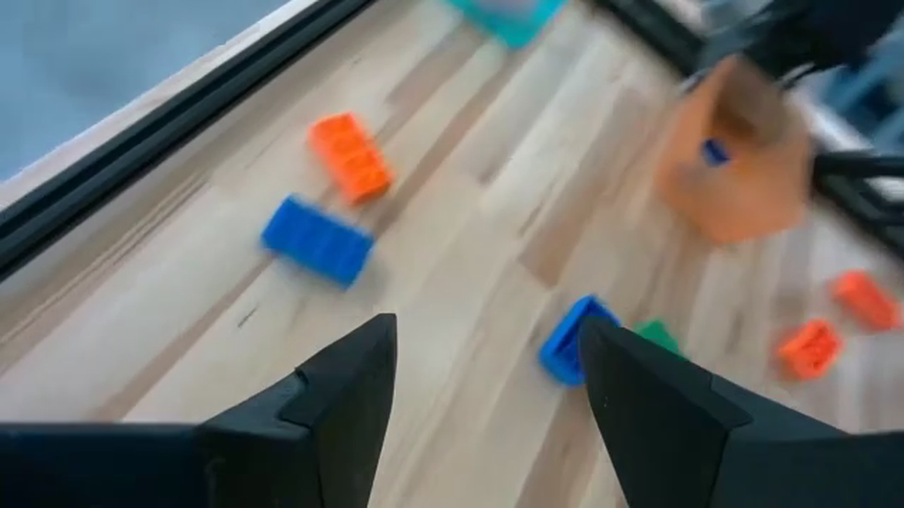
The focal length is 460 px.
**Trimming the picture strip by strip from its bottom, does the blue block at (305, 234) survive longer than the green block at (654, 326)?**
Yes.

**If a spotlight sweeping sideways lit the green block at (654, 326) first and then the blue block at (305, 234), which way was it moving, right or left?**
Left.

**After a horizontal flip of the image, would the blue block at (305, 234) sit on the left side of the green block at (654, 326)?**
No.

